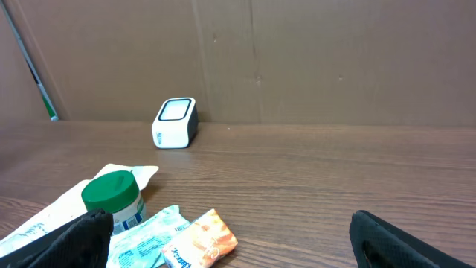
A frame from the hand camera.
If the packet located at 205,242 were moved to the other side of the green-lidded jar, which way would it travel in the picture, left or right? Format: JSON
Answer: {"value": "left"}
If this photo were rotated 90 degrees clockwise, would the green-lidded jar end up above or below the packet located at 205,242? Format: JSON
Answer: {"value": "above"}
